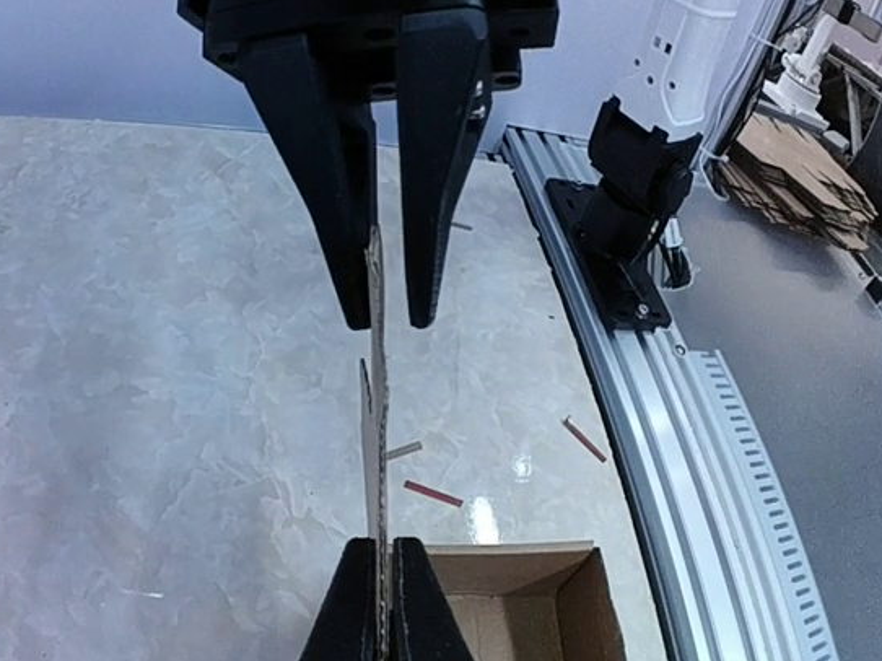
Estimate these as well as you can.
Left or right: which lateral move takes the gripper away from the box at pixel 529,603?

left

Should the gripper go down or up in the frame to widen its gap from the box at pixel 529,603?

up

